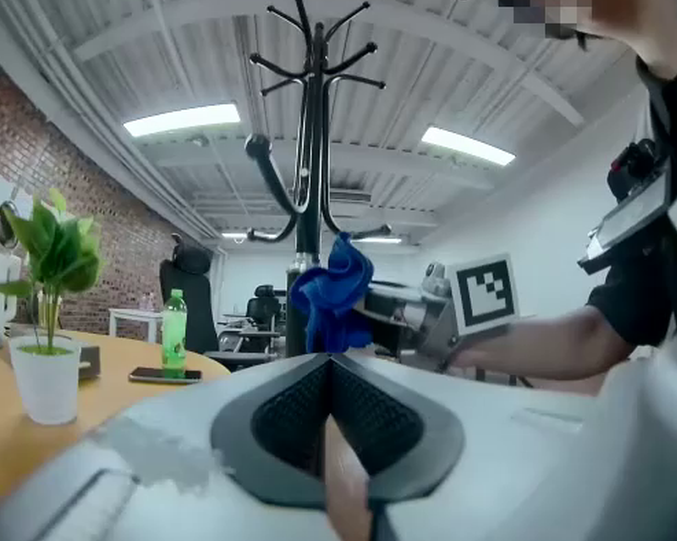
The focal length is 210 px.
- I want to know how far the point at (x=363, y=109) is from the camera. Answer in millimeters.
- Close to 1862 mm.
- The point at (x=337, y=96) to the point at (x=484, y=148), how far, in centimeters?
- Approximately 157.6 cm.
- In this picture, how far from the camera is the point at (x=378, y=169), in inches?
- It's about 99.9 in away.
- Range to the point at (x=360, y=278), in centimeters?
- The point at (x=360, y=278) sits about 19.5 cm away.
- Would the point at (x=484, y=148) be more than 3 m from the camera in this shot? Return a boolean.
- false
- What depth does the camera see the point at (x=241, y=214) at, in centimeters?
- Its depth is about 365.4 cm.
